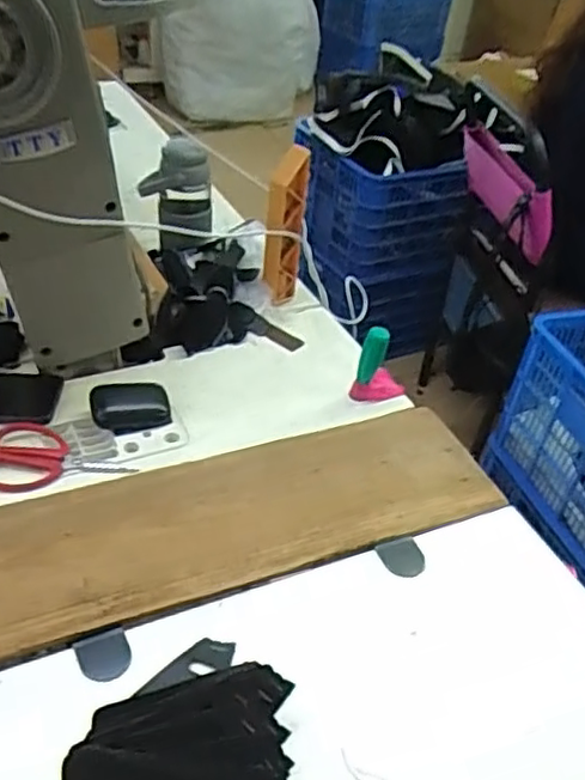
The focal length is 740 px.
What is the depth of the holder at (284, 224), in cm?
95.2
